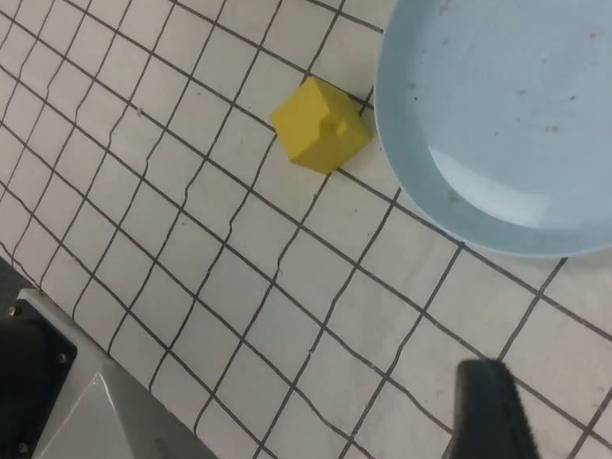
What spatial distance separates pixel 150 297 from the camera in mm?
491

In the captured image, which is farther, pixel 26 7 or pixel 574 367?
pixel 26 7

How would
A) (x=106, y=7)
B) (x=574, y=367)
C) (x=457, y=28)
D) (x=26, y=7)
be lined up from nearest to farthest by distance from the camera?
(x=574, y=367) → (x=457, y=28) → (x=106, y=7) → (x=26, y=7)

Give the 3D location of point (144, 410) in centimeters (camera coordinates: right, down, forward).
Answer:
(-11.3, 12.7, 51.3)

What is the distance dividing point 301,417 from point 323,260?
0.088 meters

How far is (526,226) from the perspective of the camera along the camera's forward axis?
337mm

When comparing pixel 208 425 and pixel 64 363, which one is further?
pixel 64 363

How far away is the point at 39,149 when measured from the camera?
599mm

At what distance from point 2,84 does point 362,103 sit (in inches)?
15.01

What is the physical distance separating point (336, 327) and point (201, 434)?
118 mm

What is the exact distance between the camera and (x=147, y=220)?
50.6 cm

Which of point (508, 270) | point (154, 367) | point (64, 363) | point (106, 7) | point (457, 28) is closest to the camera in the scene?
point (508, 270)

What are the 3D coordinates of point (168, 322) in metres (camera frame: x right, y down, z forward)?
(-0.090, 0.061, 0.477)

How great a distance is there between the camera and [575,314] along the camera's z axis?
319 mm

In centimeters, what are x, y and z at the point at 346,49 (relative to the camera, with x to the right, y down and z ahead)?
(2.4, -10.5, 42.5)

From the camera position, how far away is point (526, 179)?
1.126 feet

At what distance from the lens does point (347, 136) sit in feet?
1.280

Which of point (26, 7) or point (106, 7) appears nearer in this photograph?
point (106, 7)

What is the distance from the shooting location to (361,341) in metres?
0.385

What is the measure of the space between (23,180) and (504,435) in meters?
0.580

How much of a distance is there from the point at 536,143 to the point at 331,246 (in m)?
0.127

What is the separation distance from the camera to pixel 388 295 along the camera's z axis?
0.380 m

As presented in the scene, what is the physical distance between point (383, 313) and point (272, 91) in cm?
16.3
